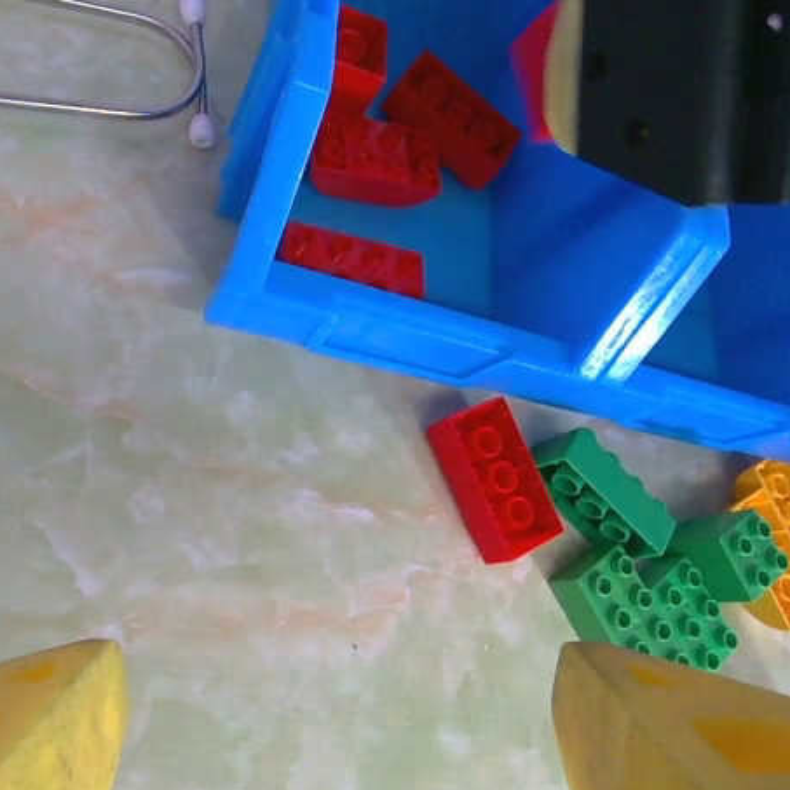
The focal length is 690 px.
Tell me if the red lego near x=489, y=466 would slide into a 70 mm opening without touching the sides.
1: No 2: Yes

2

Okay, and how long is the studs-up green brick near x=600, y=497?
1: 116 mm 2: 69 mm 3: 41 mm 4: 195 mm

2

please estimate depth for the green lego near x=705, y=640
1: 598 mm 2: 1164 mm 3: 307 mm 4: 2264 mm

3

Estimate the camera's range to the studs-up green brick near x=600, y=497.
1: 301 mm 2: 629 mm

1

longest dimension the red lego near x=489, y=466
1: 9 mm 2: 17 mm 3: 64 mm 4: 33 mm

3

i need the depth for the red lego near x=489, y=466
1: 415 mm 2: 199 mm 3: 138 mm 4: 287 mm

4

